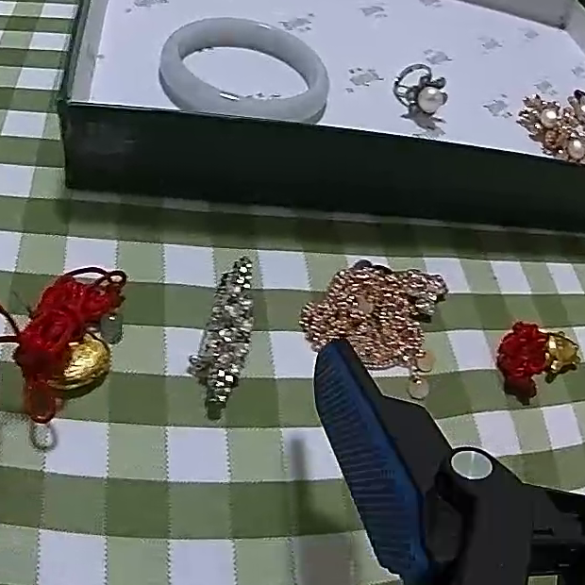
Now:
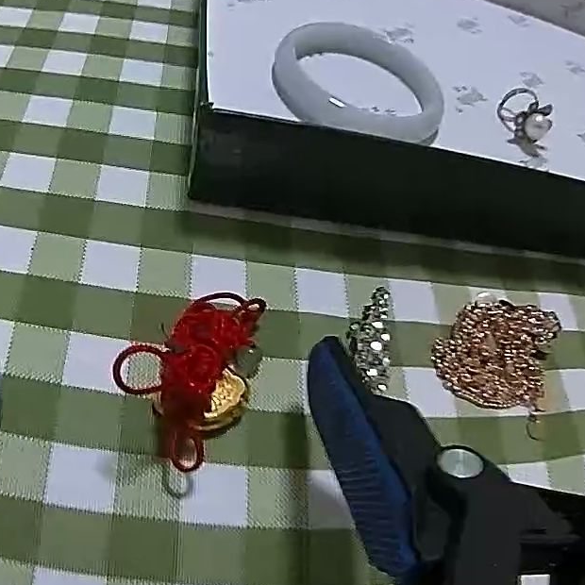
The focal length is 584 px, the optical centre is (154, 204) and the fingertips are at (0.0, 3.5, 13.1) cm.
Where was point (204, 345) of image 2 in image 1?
[58, 311]
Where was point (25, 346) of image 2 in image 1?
out of view
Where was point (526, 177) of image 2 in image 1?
[417, 148]
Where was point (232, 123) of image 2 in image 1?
[100, 115]
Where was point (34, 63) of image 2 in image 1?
out of view
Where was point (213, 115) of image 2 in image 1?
[78, 109]
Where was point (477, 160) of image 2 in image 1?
[363, 134]
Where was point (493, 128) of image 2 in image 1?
[388, 105]
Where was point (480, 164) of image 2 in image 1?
[366, 138]
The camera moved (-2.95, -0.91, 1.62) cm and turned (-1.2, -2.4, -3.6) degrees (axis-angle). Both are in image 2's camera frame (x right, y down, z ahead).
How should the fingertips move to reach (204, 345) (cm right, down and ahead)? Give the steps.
Match in image 1: (58, 311)
Lens distortion: small
With the camera's turn undone = (58, 311) rotated by (1.2, 2.4, 3.6) degrees = (77, 292)
Disparity in x = 77 - 204 = -127 px
Pixels from centre = 77 - 154 = -77 px
Depth = (focal length * move right - pixels from centre * move ahead) / disparity = (584 * (-2.95) - (-77) * 1.62) / (-127) = (-1722.8 - (-124.74)) / (-127) = -1598.06 / (-127) = 12.6 cm
Right of the camera = (x - centre x) * depth / focal length = (204 - 154) * 12.6 / 584 = 1.1 cm
Down from the camera = (y - centre y) * depth / focal length = (345 - 204) * 12.6 / 584 = 3.0 cm
From the fingertips = (right, down, depth) - fingertips = (1.1, 3.0, 12.6) - (0.0, 3.5, 13.1) = (1.1, -0.5, -0.5) cm
Between the fingers? yes
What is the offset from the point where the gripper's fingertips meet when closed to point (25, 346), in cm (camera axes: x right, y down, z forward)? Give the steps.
Match in image 1: out of view, so can't triangulate
Estimated depth ~ 13.6 cm
Right of the camera ~ -3.1 cm
Down from the camera ~ 3.5 cm
From the fingertips = (right, down, depth) - fingertips = (-3.1, 3.5, 13.6) - (0.0, 3.5, 13.1) = (-3.1, 0.0, 0.5) cm
Between the fingers? maybe
